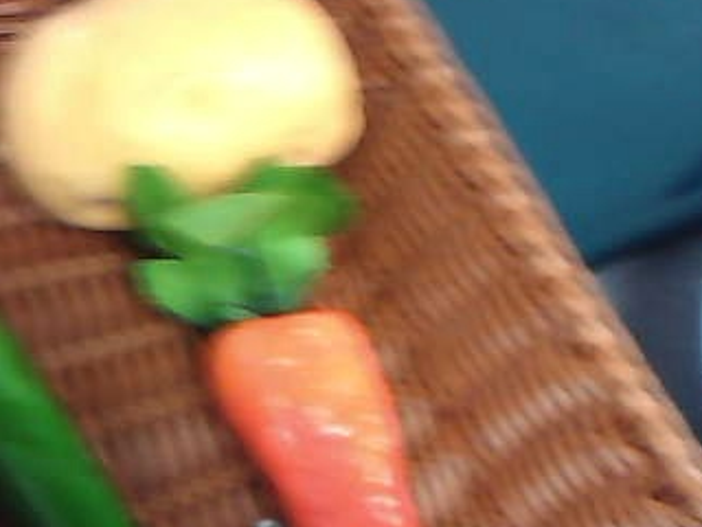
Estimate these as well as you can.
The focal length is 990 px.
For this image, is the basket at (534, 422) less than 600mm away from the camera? yes
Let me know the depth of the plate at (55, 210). I don't see a plate.
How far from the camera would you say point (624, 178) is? Close to 366mm.
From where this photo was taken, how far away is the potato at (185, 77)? Its depth is about 255mm.
